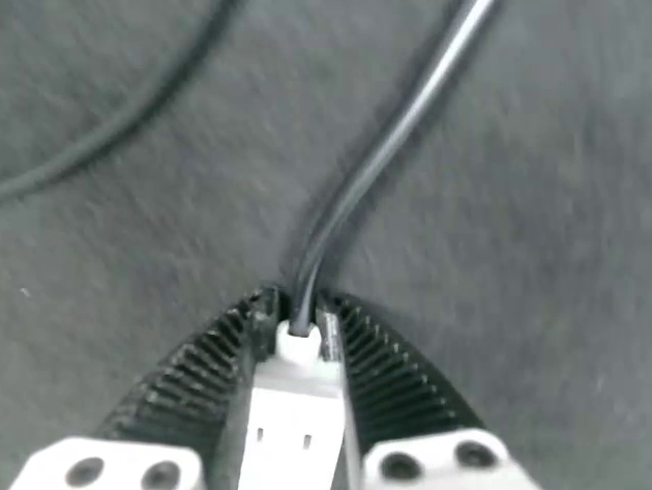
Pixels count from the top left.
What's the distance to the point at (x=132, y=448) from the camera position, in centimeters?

Depth: 7.5cm.

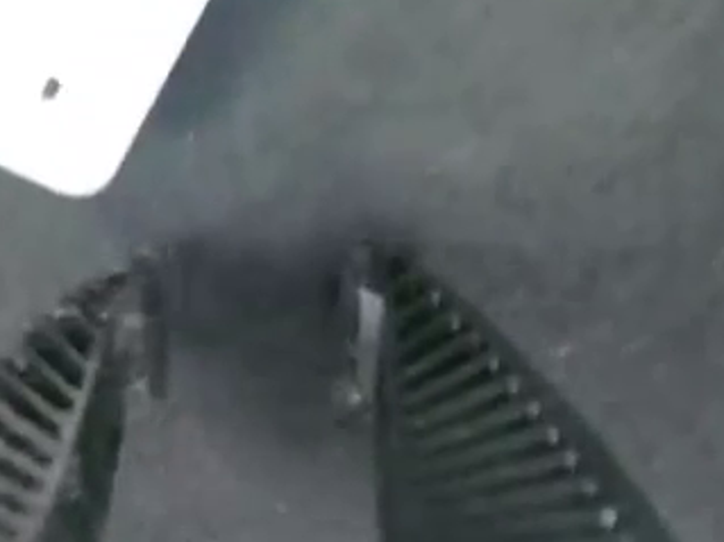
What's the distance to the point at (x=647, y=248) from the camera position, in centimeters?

Depth: 13.1cm.

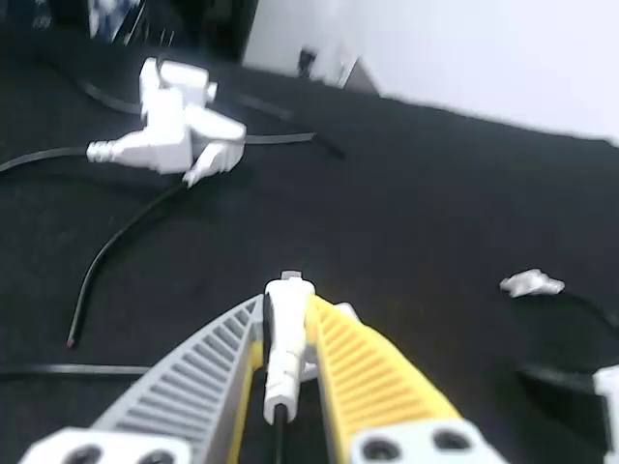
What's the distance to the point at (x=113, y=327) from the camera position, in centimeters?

Depth: 22.5cm.

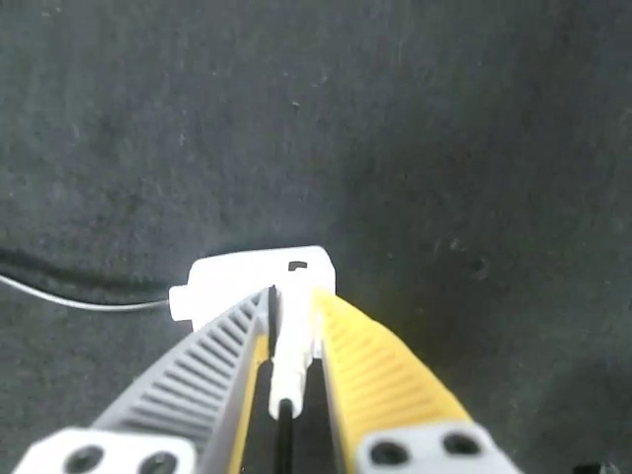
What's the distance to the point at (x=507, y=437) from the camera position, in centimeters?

Depth: 20.6cm.

